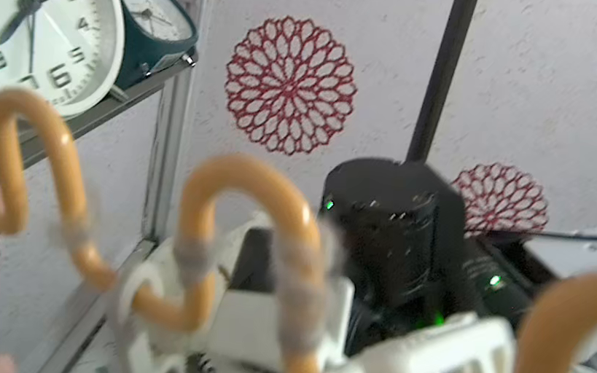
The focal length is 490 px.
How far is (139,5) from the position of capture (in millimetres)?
354

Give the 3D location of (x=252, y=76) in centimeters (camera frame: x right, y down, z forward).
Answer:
(-7.7, -16.9, 77.5)

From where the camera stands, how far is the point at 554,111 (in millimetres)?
752

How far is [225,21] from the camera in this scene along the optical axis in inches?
29.41

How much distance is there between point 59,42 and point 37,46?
12 mm

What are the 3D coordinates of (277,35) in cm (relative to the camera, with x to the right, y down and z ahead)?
(-3.6, -22.5, 74.6)

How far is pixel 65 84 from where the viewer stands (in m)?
0.23

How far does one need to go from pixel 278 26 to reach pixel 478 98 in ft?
1.08

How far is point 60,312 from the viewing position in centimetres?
60.2

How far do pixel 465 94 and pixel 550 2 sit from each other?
17.1 cm

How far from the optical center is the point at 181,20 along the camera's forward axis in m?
0.39

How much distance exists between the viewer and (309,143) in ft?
2.64

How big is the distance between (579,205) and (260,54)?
1.844ft

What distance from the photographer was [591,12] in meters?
0.69

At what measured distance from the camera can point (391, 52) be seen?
2.410ft

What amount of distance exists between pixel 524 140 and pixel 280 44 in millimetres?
411

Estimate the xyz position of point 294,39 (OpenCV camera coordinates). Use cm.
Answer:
(-1.0, -21.8, 74.6)
